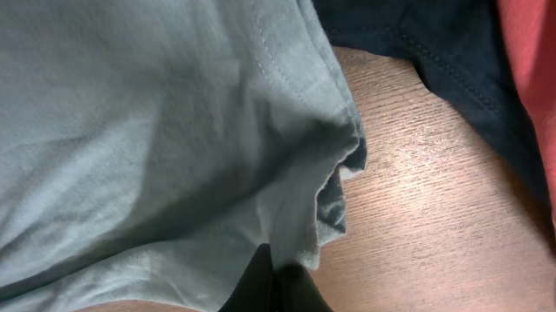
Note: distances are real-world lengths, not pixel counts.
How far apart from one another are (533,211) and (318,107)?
0.167m

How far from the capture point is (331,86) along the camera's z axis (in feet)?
0.395

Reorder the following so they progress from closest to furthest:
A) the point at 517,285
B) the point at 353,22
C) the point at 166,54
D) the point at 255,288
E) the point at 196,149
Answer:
the point at 255,288, the point at 353,22, the point at 166,54, the point at 196,149, the point at 517,285

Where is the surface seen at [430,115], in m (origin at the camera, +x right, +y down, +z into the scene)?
(0.079, -0.021, 0.146)

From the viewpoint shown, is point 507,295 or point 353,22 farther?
point 507,295

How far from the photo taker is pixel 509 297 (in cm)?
22.3

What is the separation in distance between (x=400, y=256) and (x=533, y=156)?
0.320 feet

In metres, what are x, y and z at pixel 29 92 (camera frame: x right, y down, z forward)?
(-0.115, -0.029, 0.129)

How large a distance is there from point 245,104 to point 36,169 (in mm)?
120

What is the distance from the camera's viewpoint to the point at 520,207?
0.590 ft

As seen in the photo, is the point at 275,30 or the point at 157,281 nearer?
the point at 275,30

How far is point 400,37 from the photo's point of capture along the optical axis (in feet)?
0.354

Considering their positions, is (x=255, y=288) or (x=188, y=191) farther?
(x=188, y=191)

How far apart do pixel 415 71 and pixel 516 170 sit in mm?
87

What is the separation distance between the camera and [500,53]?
0.355 feet

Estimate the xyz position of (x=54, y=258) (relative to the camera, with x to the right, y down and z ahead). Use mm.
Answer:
(-142, 65, 177)

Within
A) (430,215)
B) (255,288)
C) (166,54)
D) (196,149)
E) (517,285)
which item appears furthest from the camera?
(517,285)

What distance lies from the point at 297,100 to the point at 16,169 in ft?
0.501

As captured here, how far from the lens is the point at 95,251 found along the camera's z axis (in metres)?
0.178

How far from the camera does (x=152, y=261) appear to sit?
0.176 m

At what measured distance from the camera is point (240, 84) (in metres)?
0.128

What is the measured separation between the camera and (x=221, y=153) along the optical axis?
148 mm

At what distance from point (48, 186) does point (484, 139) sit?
0.236 meters
